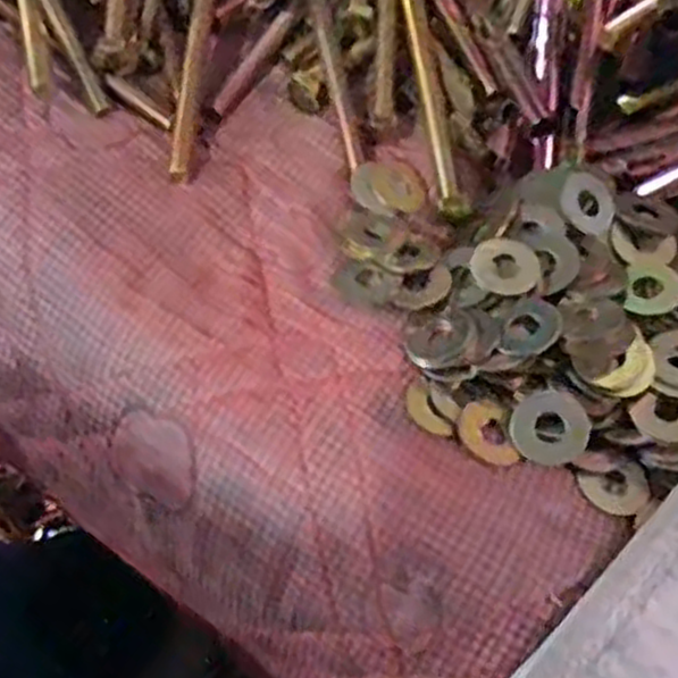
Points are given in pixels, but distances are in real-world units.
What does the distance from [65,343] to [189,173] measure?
8.0 cm

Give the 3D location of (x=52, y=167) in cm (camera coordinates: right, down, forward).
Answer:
(-11.0, -6.6, 32.7)

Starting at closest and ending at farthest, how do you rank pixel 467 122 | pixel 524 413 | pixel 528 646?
pixel 528 646 < pixel 524 413 < pixel 467 122

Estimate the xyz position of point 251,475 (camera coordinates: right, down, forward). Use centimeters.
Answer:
(-2.9, 4.5, 28.2)

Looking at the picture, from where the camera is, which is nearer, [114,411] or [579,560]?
[579,560]

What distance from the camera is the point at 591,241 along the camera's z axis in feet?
1.061

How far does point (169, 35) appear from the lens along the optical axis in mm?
363

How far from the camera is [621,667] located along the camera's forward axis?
25.0 centimetres

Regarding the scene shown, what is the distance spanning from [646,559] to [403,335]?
107 mm

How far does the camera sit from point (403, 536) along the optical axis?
0.886ft

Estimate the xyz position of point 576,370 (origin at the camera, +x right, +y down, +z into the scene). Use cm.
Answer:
(8.2, 1.1, 30.1)

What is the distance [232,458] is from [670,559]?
0.142 m

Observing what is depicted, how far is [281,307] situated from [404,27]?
140mm

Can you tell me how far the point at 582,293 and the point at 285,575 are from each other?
0.144 metres

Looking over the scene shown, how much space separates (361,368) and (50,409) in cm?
12.2

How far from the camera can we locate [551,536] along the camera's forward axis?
10.83 inches

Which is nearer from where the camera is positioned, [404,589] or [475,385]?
[404,589]

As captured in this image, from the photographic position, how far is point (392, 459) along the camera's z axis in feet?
0.925

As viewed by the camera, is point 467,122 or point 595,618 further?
point 467,122

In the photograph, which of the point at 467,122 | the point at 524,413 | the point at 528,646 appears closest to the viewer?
the point at 528,646

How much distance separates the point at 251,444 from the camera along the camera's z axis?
284 mm

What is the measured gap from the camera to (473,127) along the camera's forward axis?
1.191 ft

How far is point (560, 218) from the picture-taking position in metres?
0.328
